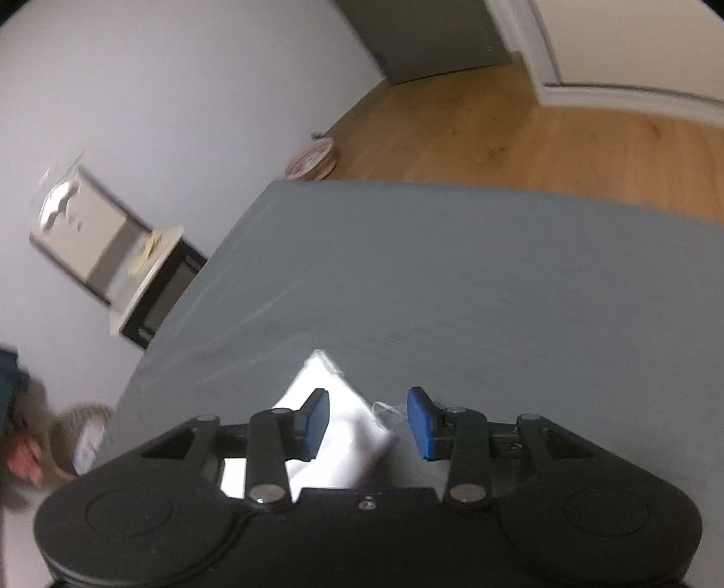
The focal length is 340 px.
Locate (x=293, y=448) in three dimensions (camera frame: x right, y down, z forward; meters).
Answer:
(-0.021, 0.047, 0.097)

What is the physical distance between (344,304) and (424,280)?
6.3 cm

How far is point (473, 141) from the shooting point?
4.603 feet

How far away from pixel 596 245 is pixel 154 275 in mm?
1400

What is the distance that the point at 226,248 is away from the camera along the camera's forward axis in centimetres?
44.9

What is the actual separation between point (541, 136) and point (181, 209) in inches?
74.35

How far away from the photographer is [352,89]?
236.7 centimetres

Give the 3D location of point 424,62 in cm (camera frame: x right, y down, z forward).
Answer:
(45.6, -175.2, 212.7)

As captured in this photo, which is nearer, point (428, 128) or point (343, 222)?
point (343, 222)

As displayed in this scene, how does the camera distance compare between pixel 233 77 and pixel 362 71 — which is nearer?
pixel 233 77

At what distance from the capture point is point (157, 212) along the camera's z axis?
1671 millimetres

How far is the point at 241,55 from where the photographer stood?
1.756 m

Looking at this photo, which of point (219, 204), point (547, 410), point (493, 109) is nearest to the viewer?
point (547, 410)

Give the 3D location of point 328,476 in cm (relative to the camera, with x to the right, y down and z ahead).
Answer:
(-1.9, 10.3, 17.5)

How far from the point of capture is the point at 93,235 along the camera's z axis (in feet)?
4.550

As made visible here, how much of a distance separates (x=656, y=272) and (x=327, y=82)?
264.6cm

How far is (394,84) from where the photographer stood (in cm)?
246.3

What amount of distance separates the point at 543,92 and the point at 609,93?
1.084 feet

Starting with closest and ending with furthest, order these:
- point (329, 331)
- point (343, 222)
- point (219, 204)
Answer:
point (329, 331)
point (343, 222)
point (219, 204)

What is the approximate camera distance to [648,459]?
9.3 cm

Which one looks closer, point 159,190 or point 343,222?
point 343,222

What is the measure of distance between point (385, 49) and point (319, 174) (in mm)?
1312

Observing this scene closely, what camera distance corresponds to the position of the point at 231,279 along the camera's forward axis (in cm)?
38.1
